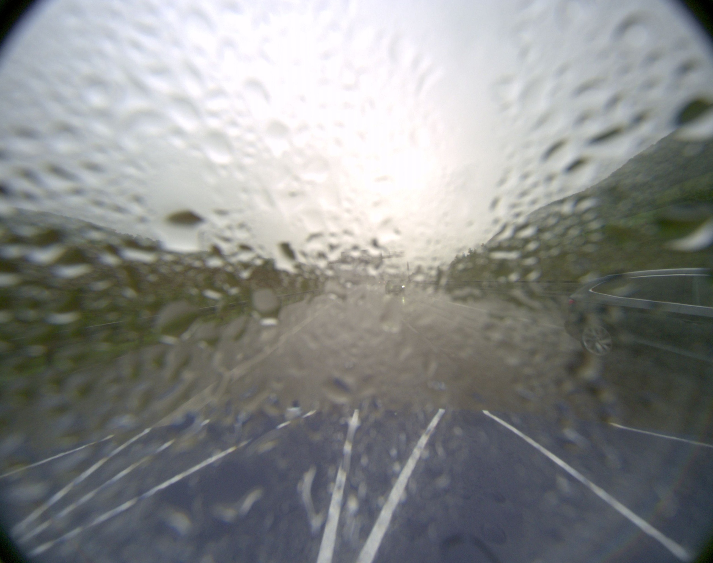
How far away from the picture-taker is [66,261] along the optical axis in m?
12.3

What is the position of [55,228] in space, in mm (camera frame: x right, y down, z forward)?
(-21954, -4053, 18155)

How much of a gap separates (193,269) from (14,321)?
1473cm

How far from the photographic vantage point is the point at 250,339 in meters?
7.67

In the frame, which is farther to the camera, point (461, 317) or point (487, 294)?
point (487, 294)

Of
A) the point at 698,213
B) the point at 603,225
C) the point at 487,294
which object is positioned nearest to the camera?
the point at 487,294

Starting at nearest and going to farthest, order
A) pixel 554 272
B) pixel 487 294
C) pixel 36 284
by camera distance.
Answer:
pixel 36 284
pixel 487 294
pixel 554 272

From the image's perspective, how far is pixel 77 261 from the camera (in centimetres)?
1293

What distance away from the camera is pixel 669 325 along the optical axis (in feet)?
11.4

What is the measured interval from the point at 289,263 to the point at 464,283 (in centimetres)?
3379

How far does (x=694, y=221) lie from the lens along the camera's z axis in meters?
33.2

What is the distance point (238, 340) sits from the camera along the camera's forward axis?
25.0ft

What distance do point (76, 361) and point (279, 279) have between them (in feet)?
105

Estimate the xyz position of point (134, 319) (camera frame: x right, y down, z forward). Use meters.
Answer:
(-9.50, 1.50, 10.64)

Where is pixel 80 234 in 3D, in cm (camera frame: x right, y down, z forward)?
(-2151, -382, 1941)

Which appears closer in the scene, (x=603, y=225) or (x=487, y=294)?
(x=487, y=294)

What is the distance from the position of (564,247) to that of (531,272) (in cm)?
1177

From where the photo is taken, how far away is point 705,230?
96.7ft

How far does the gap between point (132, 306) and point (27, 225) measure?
46.7 ft

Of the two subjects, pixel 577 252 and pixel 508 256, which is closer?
pixel 577 252

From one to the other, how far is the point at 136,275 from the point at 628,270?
4936cm

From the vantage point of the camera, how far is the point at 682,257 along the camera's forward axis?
2738 cm

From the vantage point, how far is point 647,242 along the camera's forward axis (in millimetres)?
34687
